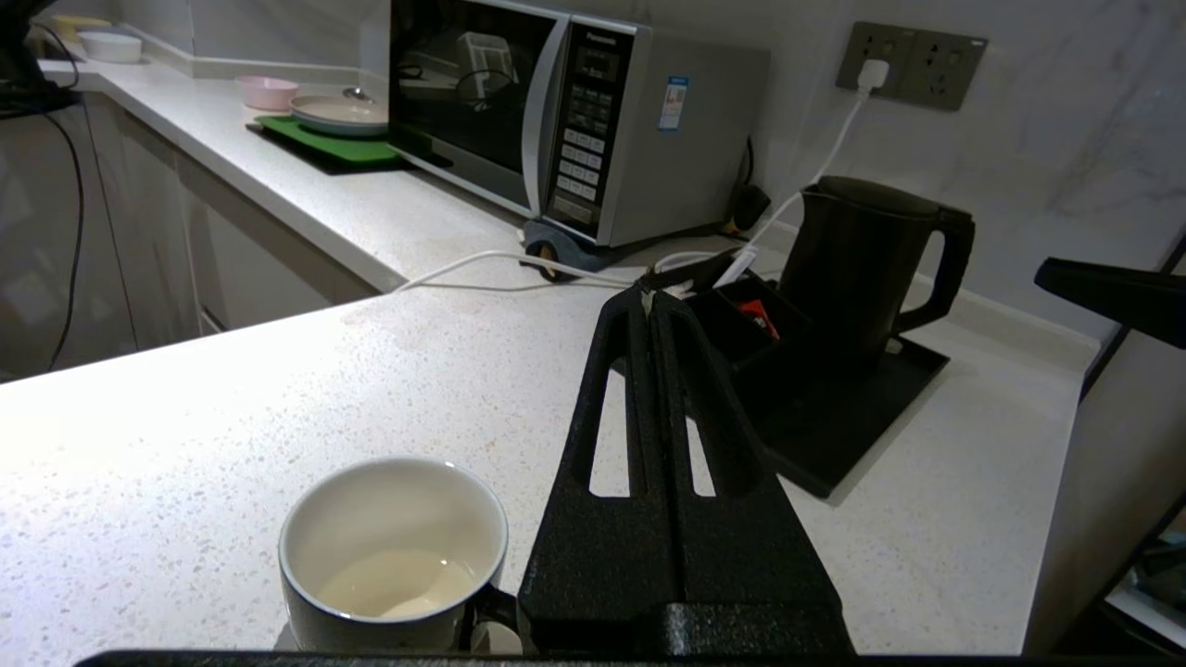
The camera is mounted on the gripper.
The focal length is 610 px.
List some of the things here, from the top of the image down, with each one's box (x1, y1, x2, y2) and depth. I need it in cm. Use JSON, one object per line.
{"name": "silver microwave oven", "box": [388, 0, 769, 246], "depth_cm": 70.9}
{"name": "wall power outlet", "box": [836, 21, 988, 111], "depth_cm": 78.9}
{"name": "white bowl", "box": [79, 31, 143, 63], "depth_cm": 133.8}
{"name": "white plug", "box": [857, 59, 890, 91], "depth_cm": 81.2}
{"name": "pink bowl", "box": [235, 76, 299, 111], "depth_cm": 118.3}
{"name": "shallow ceramic bowl", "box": [290, 96, 388, 137], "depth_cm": 105.7}
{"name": "green cutting board", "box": [256, 116, 400, 164], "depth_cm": 98.8}
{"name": "black electric kettle", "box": [778, 177, 975, 366], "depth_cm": 58.4}
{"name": "black tray", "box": [747, 337, 950, 498], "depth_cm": 53.7}
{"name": "white mug", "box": [279, 458, 515, 653], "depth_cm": 30.3}

